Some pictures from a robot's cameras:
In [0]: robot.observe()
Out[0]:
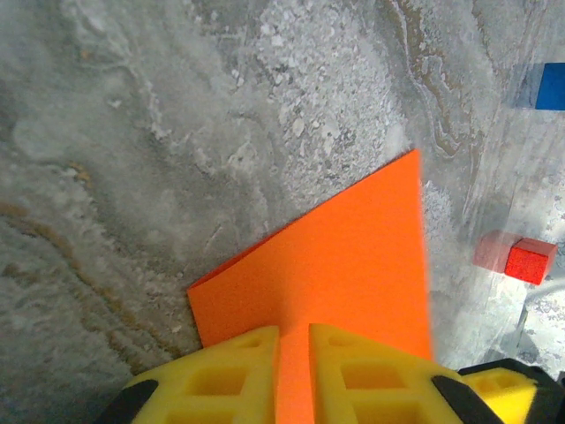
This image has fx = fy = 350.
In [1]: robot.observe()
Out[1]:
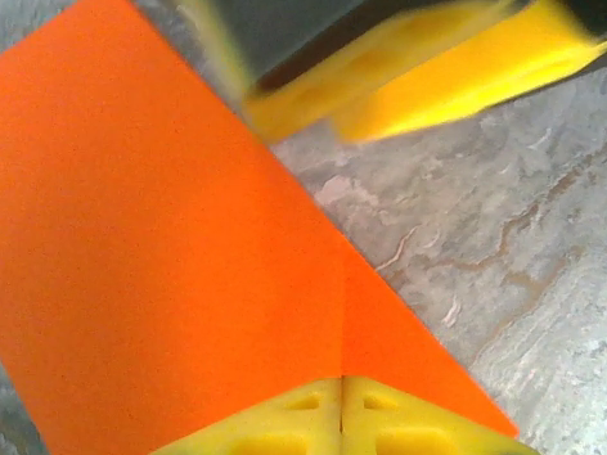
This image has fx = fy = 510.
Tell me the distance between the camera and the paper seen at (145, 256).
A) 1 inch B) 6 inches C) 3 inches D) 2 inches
B

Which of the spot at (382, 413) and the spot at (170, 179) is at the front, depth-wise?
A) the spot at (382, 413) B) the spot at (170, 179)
A

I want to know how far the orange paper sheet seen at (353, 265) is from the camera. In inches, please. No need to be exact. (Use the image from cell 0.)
5 inches

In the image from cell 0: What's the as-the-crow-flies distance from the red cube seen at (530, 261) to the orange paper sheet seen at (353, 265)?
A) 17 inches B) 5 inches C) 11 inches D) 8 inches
C

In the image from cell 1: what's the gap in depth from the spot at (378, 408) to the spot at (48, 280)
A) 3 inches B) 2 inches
A

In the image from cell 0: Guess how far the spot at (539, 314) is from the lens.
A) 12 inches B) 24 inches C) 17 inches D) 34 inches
B

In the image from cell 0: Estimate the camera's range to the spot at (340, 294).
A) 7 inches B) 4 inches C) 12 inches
B

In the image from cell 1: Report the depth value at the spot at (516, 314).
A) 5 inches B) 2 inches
A

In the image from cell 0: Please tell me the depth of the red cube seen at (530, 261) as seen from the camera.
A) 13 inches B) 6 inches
A

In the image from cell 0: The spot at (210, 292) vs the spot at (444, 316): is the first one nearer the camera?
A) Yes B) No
A

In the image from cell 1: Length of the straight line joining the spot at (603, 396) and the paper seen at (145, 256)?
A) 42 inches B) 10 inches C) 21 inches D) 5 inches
D

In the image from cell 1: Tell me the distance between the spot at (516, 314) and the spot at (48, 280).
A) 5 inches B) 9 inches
A

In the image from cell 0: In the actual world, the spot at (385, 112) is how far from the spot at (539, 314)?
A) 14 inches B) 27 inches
B

